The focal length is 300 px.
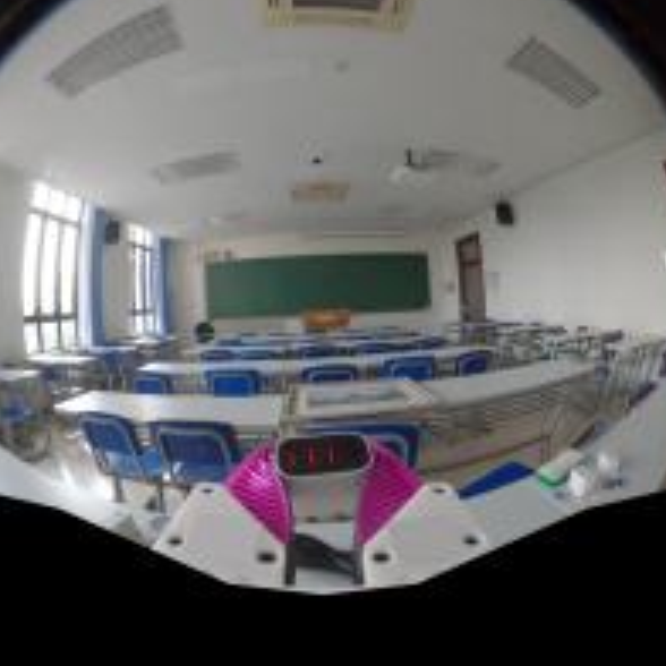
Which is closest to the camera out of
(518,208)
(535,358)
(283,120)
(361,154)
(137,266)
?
(283,120)

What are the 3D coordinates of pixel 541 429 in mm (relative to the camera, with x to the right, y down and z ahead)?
(1964, 918, 2150)

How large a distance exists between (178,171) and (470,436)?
4.444m

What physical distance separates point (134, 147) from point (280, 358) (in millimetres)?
2845

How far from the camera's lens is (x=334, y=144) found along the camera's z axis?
291.9 centimetres

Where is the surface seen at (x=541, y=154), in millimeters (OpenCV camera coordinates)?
(2737, -2263, 2529)

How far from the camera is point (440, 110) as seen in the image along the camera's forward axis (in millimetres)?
2116

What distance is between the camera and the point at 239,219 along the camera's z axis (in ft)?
17.850

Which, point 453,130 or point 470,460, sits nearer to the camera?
point 470,460

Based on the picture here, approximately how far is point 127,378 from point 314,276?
15.757ft

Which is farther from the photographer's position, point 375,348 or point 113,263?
point 113,263

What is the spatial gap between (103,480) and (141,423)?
1.307 m

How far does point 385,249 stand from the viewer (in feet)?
23.751

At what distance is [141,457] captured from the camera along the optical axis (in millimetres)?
997

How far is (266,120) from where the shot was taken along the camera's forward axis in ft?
7.562

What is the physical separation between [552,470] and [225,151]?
3766 millimetres

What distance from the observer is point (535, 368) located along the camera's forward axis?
60.16 inches

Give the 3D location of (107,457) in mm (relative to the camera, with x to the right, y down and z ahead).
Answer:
(-1213, 687, 1140)

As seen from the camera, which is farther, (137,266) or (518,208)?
(137,266)

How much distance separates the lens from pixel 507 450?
1.676 m

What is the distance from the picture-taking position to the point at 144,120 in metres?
1.753

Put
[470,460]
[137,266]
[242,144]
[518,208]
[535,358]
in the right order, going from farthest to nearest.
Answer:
[137,266] > [518,208] > [535,358] > [242,144] > [470,460]

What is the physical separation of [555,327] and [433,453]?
3.217 metres
